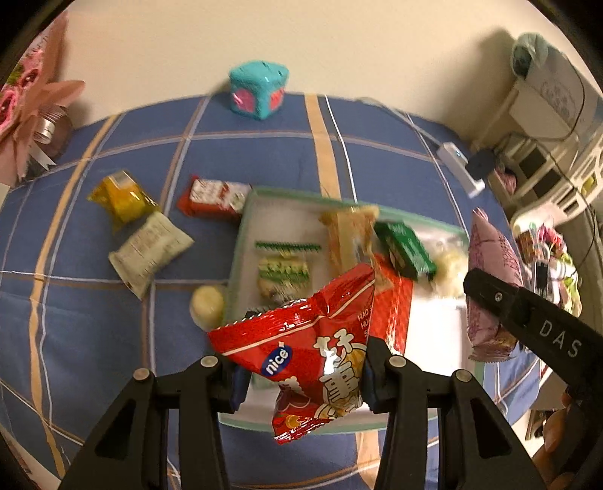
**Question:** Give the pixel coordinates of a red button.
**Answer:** I can't find the red button in this picture.

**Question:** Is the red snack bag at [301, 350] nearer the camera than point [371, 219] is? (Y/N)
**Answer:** Y

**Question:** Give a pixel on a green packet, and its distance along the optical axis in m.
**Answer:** [407, 247], 0.226 metres

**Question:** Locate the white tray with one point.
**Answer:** [433, 332]

